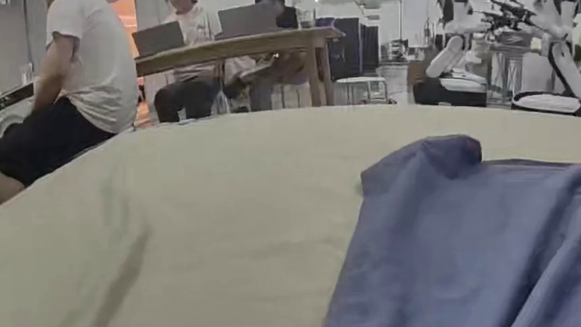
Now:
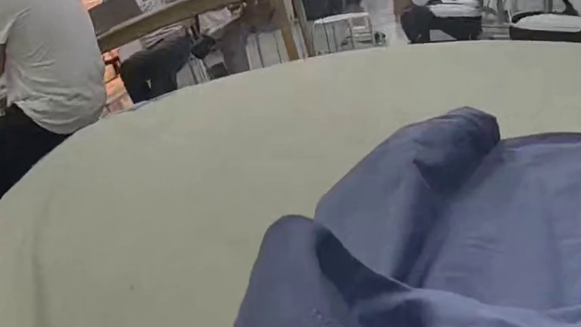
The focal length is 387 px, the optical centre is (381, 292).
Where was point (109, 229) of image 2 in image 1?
[196, 184]
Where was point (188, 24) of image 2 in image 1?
[218, 65]
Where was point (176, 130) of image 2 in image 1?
[236, 139]
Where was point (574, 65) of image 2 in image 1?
[551, 123]
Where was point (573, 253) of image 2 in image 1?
[524, 203]
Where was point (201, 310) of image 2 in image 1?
[290, 219]
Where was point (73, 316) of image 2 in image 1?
[176, 222]
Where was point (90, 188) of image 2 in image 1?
[164, 165]
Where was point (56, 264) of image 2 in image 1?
[148, 201]
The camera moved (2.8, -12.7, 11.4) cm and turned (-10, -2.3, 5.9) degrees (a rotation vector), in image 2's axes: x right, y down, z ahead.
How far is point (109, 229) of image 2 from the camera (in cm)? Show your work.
Match in image 1: (196, 184)
Lens distortion: too large to triangulate
Depth by eye ≈ 31.1 cm
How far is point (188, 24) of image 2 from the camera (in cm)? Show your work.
Match in image 1: (218, 65)
Lens distortion: too large to triangulate
Depth by eye ≈ 180.5 cm
